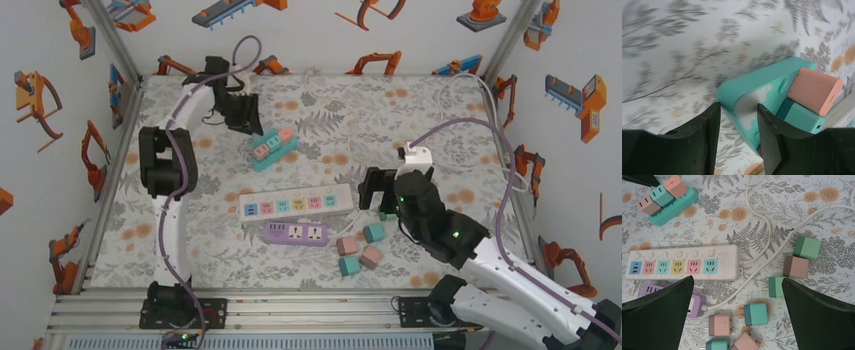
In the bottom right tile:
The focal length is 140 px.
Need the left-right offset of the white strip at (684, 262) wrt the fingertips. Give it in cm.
left by 13.0 centimetres
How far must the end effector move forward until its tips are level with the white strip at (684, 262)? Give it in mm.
roughly 135 millimetres
